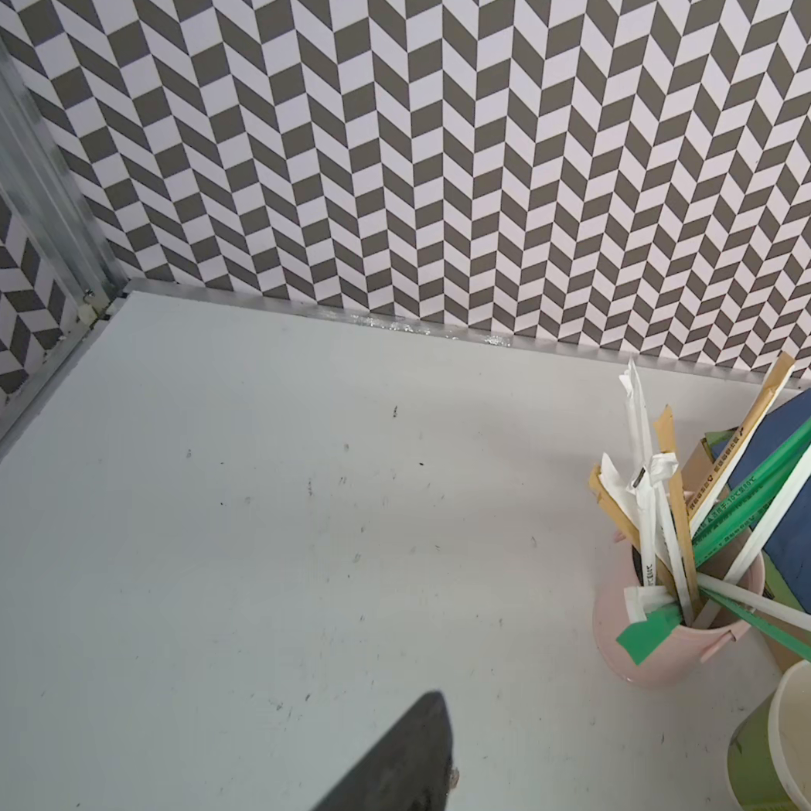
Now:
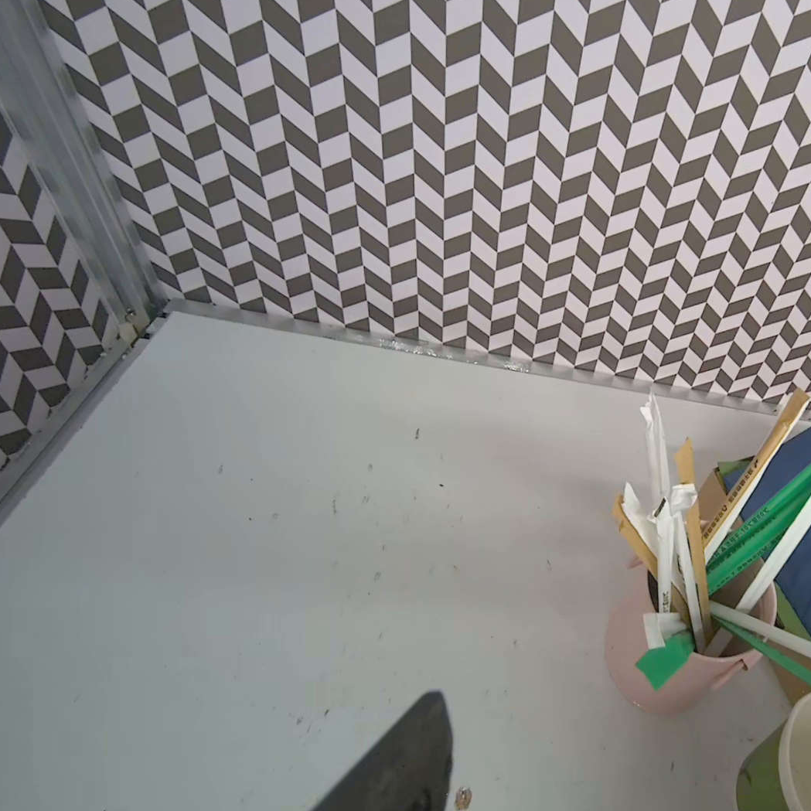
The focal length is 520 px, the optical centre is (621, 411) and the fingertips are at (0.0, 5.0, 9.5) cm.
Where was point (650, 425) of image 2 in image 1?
[630, 394]
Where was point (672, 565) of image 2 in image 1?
[655, 537]
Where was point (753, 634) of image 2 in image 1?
[741, 605]
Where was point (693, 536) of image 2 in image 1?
[677, 508]
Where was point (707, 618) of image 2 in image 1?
[695, 590]
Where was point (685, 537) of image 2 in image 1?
[668, 509]
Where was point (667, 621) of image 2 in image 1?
[651, 595]
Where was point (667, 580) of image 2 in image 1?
[651, 553]
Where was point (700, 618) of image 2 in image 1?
[688, 590]
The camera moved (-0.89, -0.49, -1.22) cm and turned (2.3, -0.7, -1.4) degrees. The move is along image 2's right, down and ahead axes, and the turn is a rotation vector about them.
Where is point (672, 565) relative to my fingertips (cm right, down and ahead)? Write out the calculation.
Match in image 1: (655, 537)
Lens distortion: small
Without the rotation = (655, 537) rotated by (-2.3, 0.7, 1.4) degrees = (658, 560)
Parallax in x = 658 - 672 = -14 px
Pixels from centre = 658 - 621 = 37 px
Depth = (focal length × move right - pixels from centre × move ahead) / parallax = (520 × (-0.89) - 37 × (-1.22)) / (-14) = (-462.8 - (-45.14)) / (-14) = -417.66 / (-14) = 29.8 cm
Right of the camera ≈ 2.9 cm
Down from the camera ≈ 8.2 cm
Offset = (right, down, depth) - fingertips = (2.9, 8.2, 29.8) - (0.0, 5.0, 9.5) = (2.9, 3.2, 20.3) cm
Is that point where the fingertips would close? no
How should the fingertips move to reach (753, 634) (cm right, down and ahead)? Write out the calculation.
Match in image 1: (741, 605)
Lens distortion: small
Without the rotation = (741, 605) rotated by (-2.3, 0.7, 1.4) degrees = (745, 633)
Parallax in x = 745 - 753 = -8 px, too small to triangulate
Depth ≈ 32.6 cm
Right of the camera ≈ 8.2 cm
Down from the camera ≈ 13.0 cm
Offset = (right, down, depth) - fingertips = (8.2, 13.0, 32.6) - (0.0, 5.0, 9.5) = (8.2, 8.0, 23.1) cm
Is that point where the fingertips would close? no
